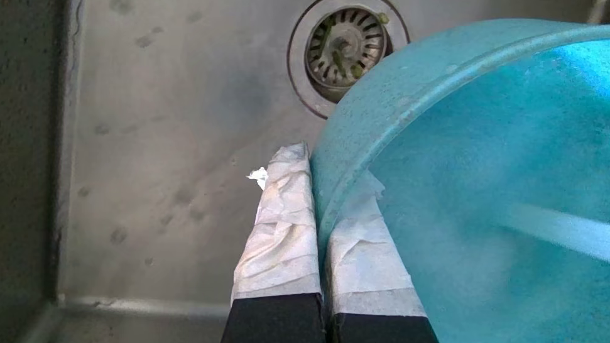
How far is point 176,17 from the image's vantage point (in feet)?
1.088

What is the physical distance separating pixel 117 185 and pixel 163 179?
4.0 cm

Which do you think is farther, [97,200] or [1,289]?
[97,200]

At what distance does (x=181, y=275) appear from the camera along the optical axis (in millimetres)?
390

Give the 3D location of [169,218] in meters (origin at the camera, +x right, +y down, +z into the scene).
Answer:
(-0.127, 0.044, 0.372)

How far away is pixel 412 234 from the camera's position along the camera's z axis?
0.609ft

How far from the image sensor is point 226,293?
40.8 centimetres

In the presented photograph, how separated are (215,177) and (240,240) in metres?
0.070

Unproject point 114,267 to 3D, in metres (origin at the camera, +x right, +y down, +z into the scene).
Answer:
(-0.180, 0.090, 0.368)

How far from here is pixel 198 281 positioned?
0.397 meters

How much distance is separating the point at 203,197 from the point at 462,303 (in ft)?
0.832

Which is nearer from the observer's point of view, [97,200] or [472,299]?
[472,299]

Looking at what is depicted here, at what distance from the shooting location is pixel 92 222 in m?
0.351

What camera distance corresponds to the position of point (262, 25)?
1.156ft

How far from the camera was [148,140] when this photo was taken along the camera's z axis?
348mm

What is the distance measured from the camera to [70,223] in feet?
1.132

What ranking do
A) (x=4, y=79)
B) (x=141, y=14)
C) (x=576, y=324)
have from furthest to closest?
(x=141, y=14) → (x=4, y=79) → (x=576, y=324)

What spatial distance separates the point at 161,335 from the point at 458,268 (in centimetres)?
29.2

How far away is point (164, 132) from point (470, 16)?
0.306m

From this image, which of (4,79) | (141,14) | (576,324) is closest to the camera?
(576,324)

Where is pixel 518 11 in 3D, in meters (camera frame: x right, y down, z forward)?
(0.207, -0.156, 0.417)

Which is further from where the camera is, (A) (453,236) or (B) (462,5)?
(B) (462,5)

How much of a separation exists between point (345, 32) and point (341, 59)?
0.078 feet
